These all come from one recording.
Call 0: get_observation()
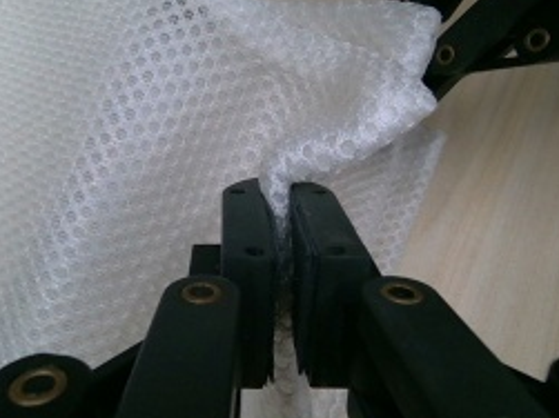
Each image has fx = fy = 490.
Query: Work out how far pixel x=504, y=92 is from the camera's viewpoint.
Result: 19.3 cm
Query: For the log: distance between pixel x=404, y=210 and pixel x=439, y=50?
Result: 5.4 cm
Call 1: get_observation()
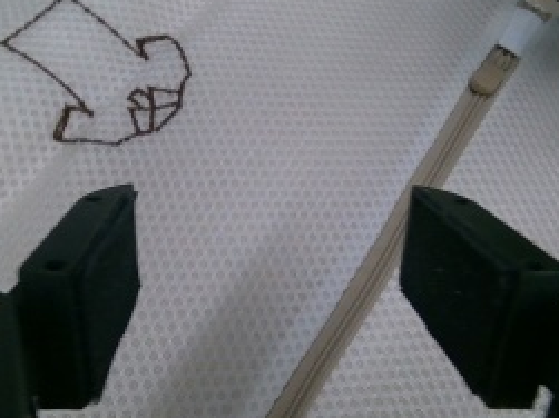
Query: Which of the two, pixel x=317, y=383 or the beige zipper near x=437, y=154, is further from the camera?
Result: the beige zipper near x=437, y=154
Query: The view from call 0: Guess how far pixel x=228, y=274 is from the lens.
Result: 8.1 cm
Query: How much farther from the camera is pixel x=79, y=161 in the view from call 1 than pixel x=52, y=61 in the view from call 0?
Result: 3.3 cm
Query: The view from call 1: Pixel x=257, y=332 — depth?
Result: 16.0 cm
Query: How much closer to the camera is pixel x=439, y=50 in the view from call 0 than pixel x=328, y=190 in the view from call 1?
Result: 4.9 cm
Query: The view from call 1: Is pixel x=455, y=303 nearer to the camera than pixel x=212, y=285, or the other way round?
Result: pixel x=455, y=303
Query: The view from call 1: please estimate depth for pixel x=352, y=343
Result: 16.5 cm
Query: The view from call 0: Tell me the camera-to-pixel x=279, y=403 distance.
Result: 9.8 cm
